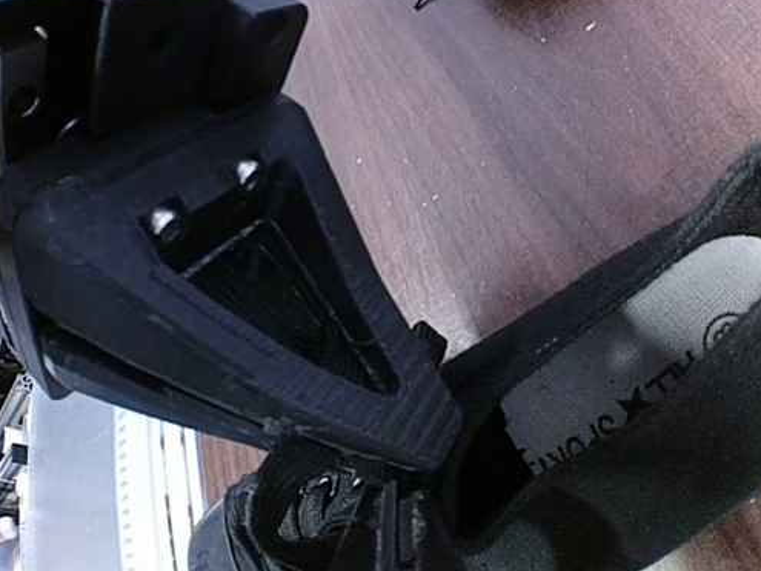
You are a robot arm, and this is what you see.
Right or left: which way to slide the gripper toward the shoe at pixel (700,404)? right
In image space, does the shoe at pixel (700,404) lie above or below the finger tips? above
